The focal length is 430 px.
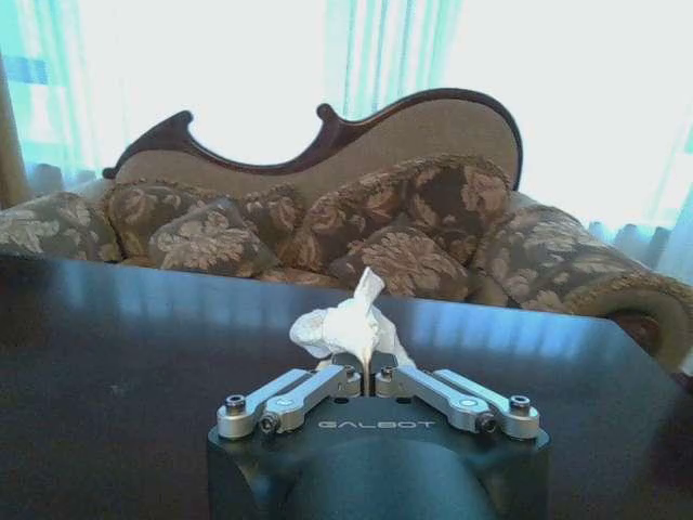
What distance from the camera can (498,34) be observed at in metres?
2.047

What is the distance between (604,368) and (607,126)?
220.9cm

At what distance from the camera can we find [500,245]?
1.369m

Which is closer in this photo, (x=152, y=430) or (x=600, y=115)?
(x=152, y=430)

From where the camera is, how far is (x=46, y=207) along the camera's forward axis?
1.338 metres

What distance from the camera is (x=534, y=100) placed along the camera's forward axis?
2148 millimetres

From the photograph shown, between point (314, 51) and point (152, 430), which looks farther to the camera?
point (314, 51)

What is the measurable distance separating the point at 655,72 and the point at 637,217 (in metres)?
0.755

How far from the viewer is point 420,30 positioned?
205.3cm

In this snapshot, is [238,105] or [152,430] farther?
[238,105]

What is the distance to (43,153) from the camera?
2.322 meters

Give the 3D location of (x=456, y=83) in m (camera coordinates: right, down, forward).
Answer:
(0.566, -0.895, 2.102)

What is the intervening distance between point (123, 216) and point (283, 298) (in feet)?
3.997

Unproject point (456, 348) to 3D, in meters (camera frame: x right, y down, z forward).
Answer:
(0.120, 0.090, 0.447)

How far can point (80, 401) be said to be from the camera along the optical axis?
31.9 cm

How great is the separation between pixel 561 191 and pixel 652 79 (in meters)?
0.661

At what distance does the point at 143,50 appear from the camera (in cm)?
209.3
